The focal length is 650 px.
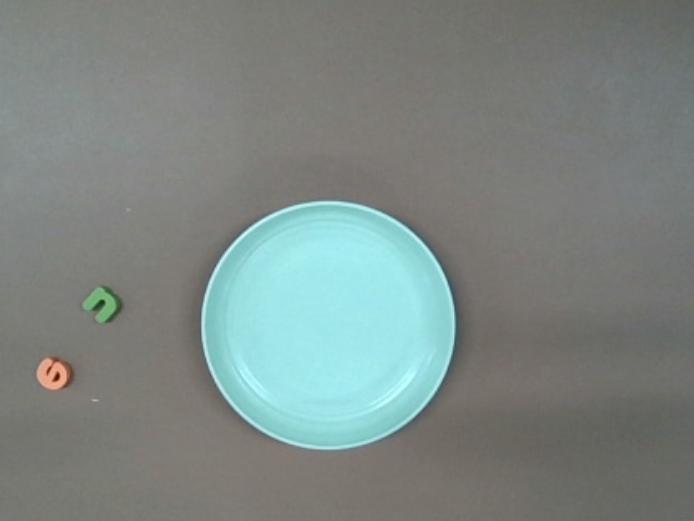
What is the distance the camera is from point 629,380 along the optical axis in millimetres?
534

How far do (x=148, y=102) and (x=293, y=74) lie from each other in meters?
0.115

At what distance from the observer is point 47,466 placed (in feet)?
1.752

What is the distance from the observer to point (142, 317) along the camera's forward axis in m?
0.523

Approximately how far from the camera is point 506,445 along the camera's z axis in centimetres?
53.7

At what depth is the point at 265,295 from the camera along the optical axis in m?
0.517

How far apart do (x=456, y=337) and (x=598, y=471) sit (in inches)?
6.75

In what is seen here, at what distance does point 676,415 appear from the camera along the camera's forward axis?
0.537 m

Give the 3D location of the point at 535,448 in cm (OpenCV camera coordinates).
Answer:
(15.9, 15.9, 53.8)

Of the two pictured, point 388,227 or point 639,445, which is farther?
point 639,445

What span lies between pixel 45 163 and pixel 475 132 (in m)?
0.339

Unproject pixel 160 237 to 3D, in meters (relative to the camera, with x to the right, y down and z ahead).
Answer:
(-0.150, -0.018, 0.517)

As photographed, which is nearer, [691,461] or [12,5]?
[12,5]

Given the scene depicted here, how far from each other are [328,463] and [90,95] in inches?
13.96

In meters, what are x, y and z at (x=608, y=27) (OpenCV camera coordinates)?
(0.197, -0.176, 0.508)

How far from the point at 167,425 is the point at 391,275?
0.228 meters

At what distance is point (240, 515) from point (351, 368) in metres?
0.165

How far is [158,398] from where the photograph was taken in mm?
530

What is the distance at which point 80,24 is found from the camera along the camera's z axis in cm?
50.0

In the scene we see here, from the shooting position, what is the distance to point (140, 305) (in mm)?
522
